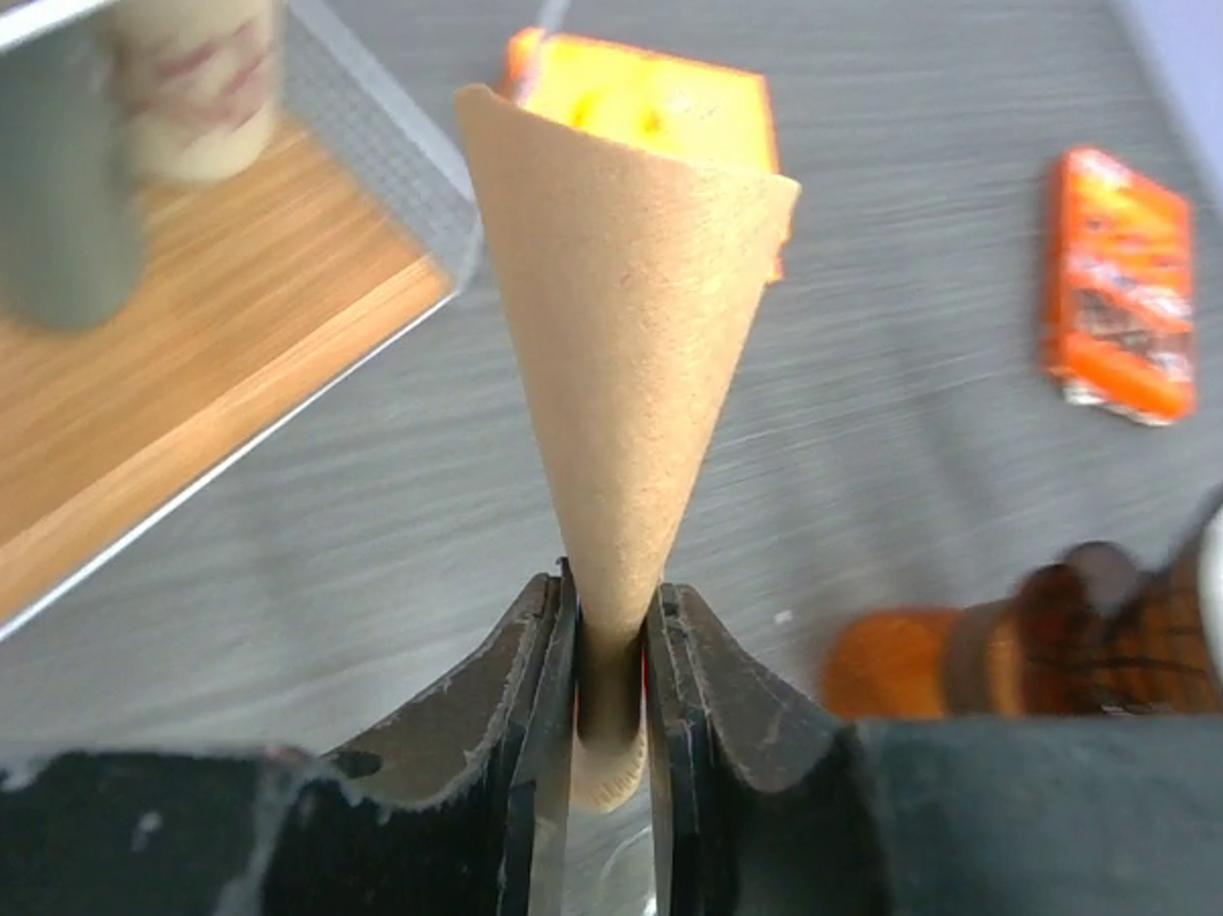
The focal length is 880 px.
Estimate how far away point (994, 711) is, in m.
0.32
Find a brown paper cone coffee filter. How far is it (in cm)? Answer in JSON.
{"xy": [632, 340], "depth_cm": 9.8}
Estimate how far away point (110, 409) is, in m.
0.34
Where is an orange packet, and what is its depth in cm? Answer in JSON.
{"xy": [1118, 281], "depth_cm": 57.2}
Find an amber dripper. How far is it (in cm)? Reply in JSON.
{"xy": [1091, 624], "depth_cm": 30.8}
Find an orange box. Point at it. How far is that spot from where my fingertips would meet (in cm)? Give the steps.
Where the fingertips would meet: pixel (612, 594), depth ≈ 14.9 cm
Orange box: pixel (667, 96), depth ≈ 45.0 cm
Ahead = object depth - fingertip depth = 45.0 - 14.9 = 30.1 cm
Right of the fingertips ≈ 2.2 cm
Down from the fingertips ≈ -21.9 cm
Straight-line distance = √(ahead² + right² + down²) = √(30.1² + 2.2² + (-21.9)²) = 37.3 cm
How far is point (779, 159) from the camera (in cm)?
52.5
